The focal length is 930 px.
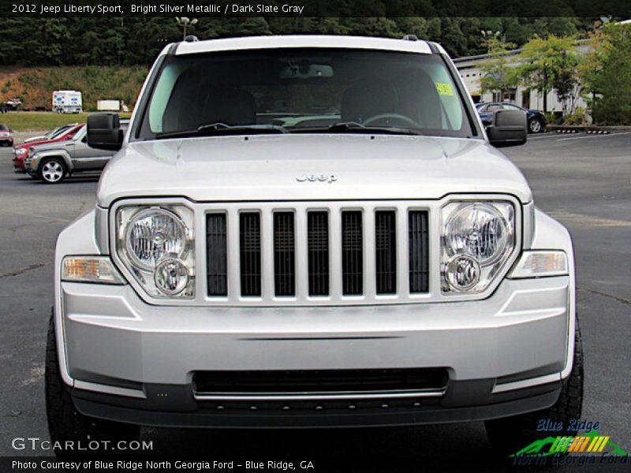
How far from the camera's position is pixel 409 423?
3252 millimetres

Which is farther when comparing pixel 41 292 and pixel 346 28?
pixel 346 28

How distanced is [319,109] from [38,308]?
354 cm

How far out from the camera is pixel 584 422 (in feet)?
14.4

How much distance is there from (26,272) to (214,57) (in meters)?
5.07

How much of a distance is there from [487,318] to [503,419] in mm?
804

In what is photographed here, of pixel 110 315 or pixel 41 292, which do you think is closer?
pixel 110 315

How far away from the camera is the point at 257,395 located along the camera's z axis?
10.5ft

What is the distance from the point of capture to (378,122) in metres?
4.88

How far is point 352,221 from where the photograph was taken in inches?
128

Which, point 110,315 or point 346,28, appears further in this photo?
point 346,28

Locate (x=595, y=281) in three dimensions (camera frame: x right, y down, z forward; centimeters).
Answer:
(258, 41, 856)

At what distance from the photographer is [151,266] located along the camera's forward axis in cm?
336

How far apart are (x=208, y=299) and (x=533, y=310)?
114 cm

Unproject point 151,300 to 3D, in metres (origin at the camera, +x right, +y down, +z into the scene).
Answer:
(-0.58, 0.23, 3.29)

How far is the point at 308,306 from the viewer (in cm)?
325

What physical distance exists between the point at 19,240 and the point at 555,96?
53.4 meters

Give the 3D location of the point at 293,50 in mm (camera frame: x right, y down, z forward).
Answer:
(-127, -1052, 5250)

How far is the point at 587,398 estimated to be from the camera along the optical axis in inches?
189

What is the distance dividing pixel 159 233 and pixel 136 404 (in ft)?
1.99

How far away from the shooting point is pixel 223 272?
328cm

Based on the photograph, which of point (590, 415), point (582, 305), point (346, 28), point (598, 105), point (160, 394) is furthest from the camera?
point (346, 28)

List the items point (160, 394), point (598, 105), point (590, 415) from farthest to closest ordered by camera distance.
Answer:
1. point (598, 105)
2. point (590, 415)
3. point (160, 394)
